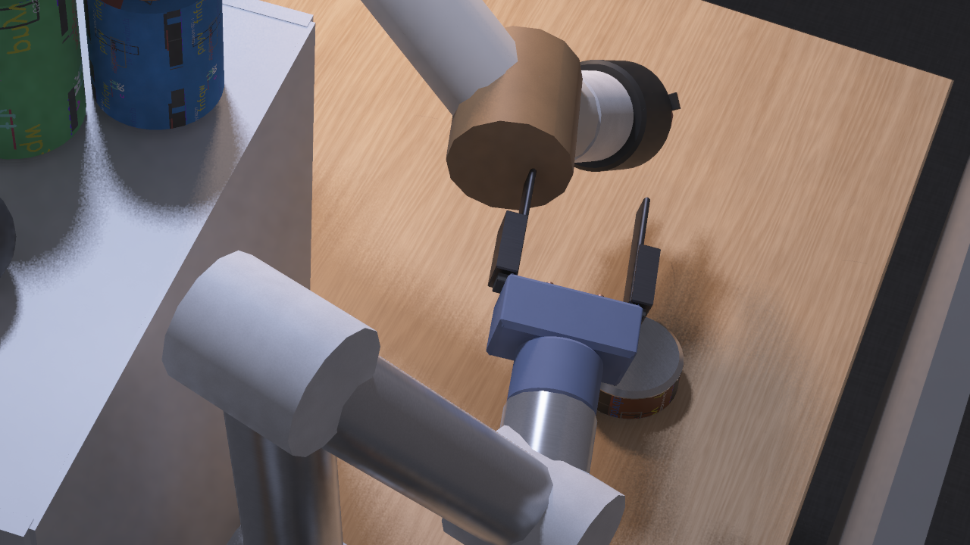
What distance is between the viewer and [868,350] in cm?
285.9

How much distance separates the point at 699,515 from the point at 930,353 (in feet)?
1.938

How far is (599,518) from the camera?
123.2 cm

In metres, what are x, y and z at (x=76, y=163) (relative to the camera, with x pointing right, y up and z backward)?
(-0.241, 0.064, -1.214)

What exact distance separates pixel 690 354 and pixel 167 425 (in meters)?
0.539

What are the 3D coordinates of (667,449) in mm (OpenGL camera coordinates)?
(140, -136, -1577)

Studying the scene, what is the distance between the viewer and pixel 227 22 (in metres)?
1.303

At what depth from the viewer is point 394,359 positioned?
1614 mm

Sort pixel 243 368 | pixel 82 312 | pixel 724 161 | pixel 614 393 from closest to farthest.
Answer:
pixel 243 368 < pixel 82 312 < pixel 614 393 < pixel 724 161

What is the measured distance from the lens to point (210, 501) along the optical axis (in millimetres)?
1393

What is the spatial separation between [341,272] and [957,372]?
0.819 m

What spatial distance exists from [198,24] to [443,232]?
550 millimetres

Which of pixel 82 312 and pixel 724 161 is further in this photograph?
pixel 724 161

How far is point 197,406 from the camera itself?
1291 mm

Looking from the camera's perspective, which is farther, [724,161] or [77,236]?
[724,161]

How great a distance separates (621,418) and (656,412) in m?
0.029

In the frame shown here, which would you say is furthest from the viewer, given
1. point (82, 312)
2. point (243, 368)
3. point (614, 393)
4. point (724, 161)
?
point (724, 161)

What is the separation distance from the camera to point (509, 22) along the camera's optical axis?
1.878 meters

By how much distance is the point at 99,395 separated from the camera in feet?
3.628

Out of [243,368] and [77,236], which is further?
[77,236]

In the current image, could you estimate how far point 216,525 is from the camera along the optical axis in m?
1.429

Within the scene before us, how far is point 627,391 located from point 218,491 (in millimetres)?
336

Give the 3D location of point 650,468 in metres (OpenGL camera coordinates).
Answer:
(0.126, -0.149, -1.564)
